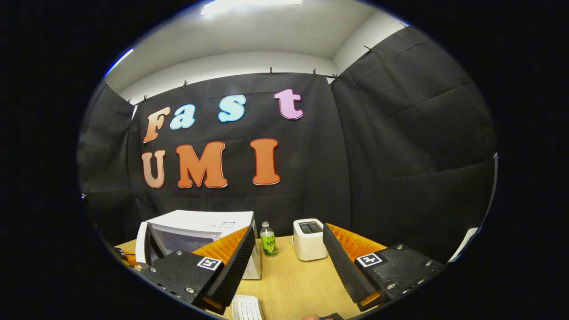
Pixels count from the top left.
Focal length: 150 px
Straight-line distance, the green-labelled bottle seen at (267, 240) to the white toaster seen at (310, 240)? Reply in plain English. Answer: As the crow flies, the green-labelled bottle seen at (267, 240) to the white toaster seen at (310, 240) is 178 mm.
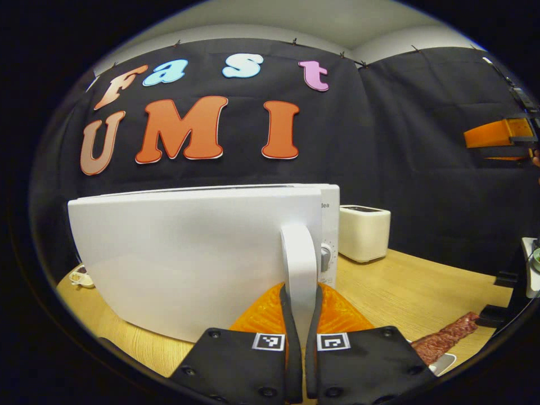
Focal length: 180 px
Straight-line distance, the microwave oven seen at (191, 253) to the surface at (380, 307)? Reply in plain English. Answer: As the crow flies, the microwave oven seen at (191, 253) to the surface at (380, 307) is 308 mm.
